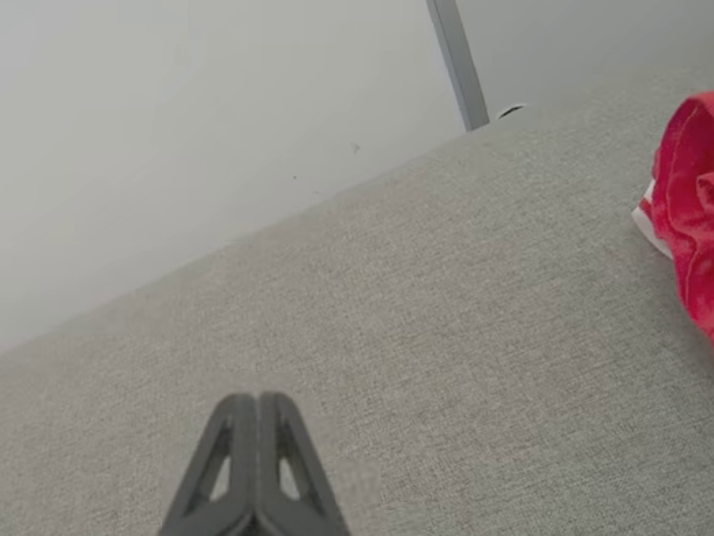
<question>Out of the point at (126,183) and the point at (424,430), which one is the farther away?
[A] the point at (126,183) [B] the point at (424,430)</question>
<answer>A</answer>
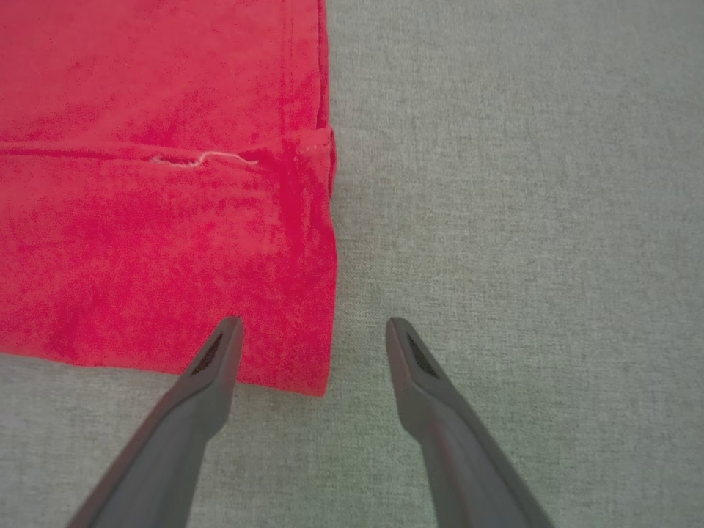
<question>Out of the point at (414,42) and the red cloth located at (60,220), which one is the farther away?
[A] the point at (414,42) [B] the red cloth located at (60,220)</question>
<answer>A</answer>
